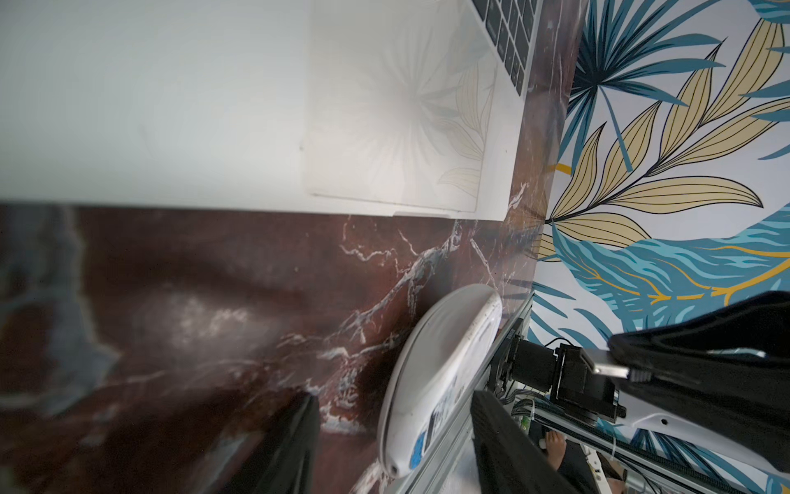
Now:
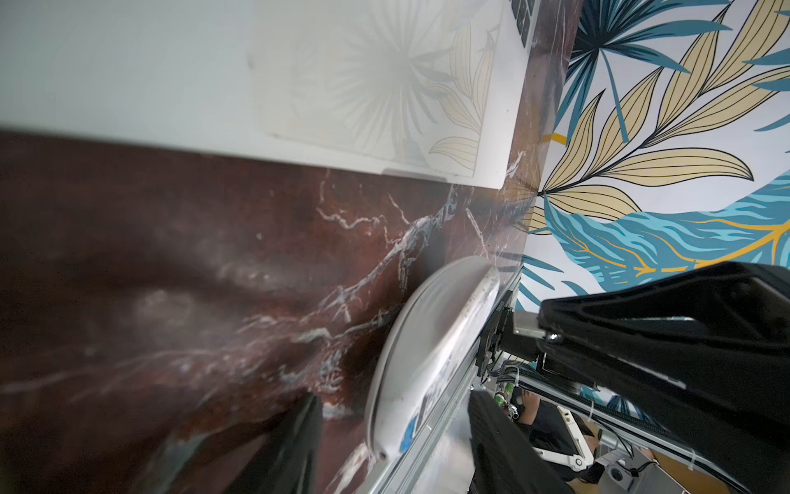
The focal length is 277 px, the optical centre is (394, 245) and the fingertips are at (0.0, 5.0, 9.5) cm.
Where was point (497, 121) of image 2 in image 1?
[496, 159]
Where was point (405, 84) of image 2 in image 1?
[414, 120]
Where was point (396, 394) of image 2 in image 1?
[406, 410]
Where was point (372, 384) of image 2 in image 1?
[385, 400]
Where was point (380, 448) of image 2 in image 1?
[392, 462]
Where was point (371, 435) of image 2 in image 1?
[383, 448]
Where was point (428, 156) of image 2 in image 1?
[436, 187]
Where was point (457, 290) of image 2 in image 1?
[461, 315]
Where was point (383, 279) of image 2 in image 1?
[394, 305]
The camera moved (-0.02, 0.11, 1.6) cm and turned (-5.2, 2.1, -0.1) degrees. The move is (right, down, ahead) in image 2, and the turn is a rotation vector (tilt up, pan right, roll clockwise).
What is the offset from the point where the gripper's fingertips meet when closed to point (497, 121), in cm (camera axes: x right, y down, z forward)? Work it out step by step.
In image 1: (496, 159)
Lens distortion: small, but non-square pixels can throw off triangulation
Depth by eye ≈ 18.1 cm
Right of the camera ≈ 6.7 cm
Down from the camera ≈ -7.6 cm
Offset = (right, down, depth) - fingertips = (6.7, -7.6, 18.1) - (0.0, 5.0, 9.5) = (6.7, -12.6, 8.6) cm
Between the fingers? no
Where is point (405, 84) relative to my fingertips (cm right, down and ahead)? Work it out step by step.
In image 1: (414, 120)
Lens distortion: small
Corrected for the turn = (414, 120) rotated by (5.2, -2.1, 0.1) degrees = (405, 89)
Shift in y = 89 - 84 = 5 px, too small to triangulate
Depth by eye ≈ 8.9 cm
Right of the camera ≈ 0.3 cm
Down from the camera ≈ -4.9 cm
Offset = (right, down, depth) - fingertips = (0.3, -4.9, 8.9) - (0.0, 5.0, 9.5) = (0.3, -9.9, -0.6) cm
Between the fingers? no
